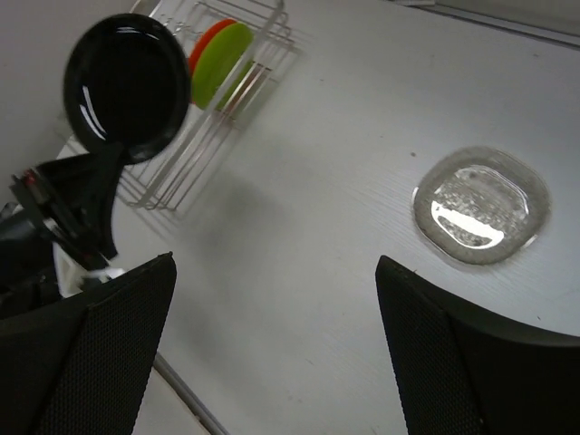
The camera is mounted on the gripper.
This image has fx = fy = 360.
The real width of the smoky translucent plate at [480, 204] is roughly 15.0 centimeters.
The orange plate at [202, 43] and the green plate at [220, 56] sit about 3.1 centimeters from each other.
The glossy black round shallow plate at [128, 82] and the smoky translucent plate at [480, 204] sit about 44.6 centimeters from each other.
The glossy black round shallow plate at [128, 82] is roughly 13.8 centimeters across.
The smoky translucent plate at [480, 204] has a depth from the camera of 45.4 centimeters.
